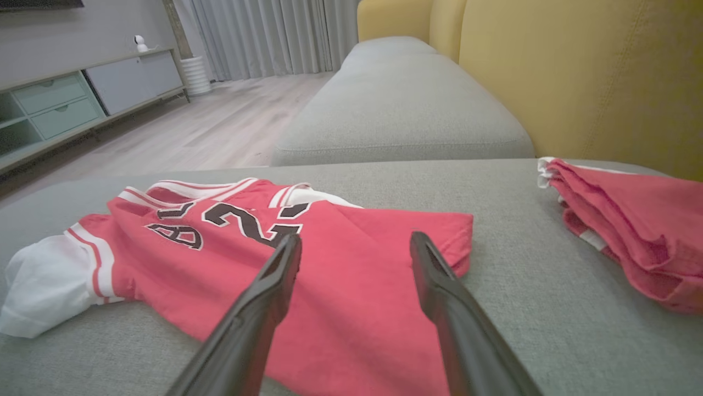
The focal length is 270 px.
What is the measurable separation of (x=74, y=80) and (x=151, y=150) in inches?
29.38

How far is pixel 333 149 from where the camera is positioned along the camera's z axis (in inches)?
21.47

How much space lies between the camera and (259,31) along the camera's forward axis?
3199 mm

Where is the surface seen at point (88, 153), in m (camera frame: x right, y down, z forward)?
(-1.811, -0.457, 1.790)

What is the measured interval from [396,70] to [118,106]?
2.19 meters

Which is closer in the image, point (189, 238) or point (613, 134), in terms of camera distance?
point (189, 238)

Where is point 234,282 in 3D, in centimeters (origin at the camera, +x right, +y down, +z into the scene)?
(-7.5, 4.0, 17.2)

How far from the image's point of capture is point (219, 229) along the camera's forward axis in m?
0.21

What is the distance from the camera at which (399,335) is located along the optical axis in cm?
14.5

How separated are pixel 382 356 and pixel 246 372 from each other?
9.6 cm

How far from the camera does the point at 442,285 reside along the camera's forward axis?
0.08 m

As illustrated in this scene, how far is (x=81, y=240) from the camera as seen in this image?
26.0 centimetres

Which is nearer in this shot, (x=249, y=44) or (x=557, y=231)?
(x=557, y=231)

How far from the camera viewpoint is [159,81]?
7.626 feet

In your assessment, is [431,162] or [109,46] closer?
[431,162]

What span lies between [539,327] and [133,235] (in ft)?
1.03

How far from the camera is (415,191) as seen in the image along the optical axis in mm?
299
